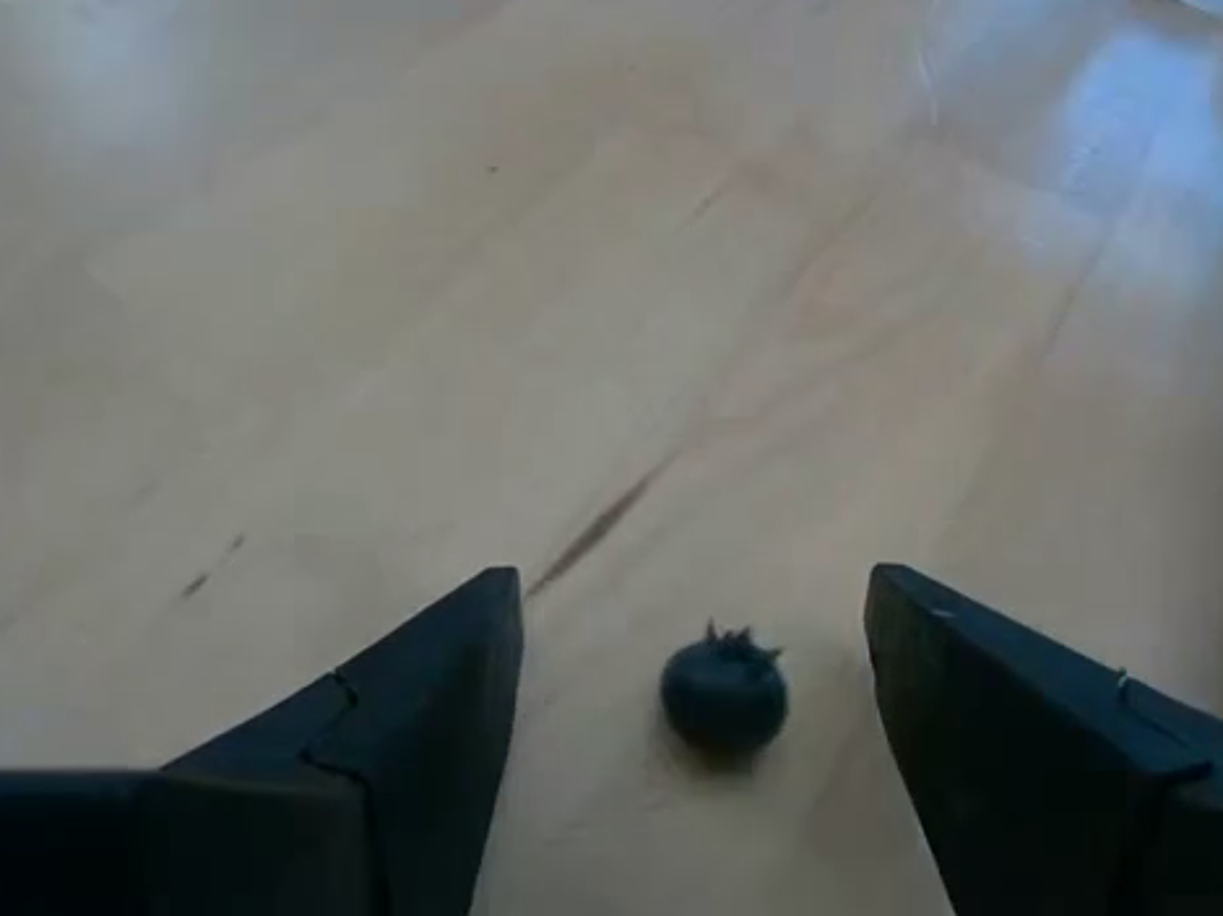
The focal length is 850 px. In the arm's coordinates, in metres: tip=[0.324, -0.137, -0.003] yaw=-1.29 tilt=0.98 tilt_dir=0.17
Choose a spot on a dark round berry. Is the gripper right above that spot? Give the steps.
Dark round berry: pixel (724, 690)
Where the gripper would land: (640, 663)
Offset right in the image ~ 0.009 m
Offset up in the image ~ -0.007 m
Image right, in the arm's axes = (cos(yaw), sin(yaw)) = (cos(-1.29), sin(-1.29)) = (0.277, -0.961)
Image up, in the arm's axes = (-sin(yaw), cos(yaw)) = (0.961, 0.277)
Move = offset right * image right + offset up * image up = 0.009 * (0.277, -0.961) + (-0.007) * (0.961, 0.277) = (-0.004, -0.011) m
Target = tip + move = (0.324, -0.137) + (-0.004, -0.011) = (0.320, -0.148) m
Length of the move = sqrt((-0.004)**2 + (-0.011)**2) = 0.012 m
Lined up (within 0.02 m)? 0.012 < 0.02, so yes
